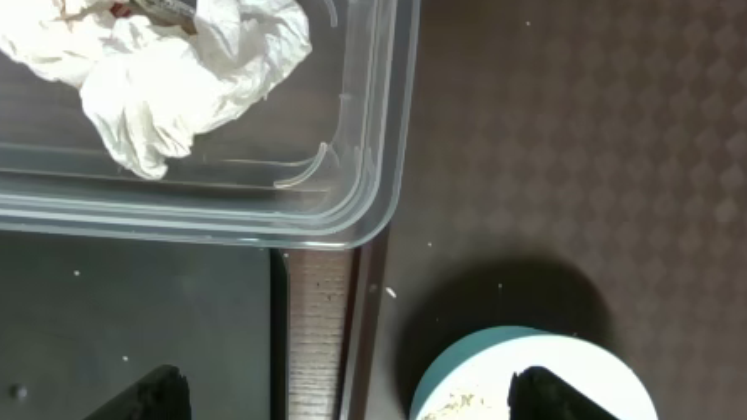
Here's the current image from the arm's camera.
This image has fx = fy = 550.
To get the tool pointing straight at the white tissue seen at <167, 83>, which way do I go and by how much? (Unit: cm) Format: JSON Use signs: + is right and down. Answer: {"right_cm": -6.6, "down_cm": -2.4}
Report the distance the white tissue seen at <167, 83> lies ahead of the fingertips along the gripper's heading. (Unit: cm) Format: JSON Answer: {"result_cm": 12.7}
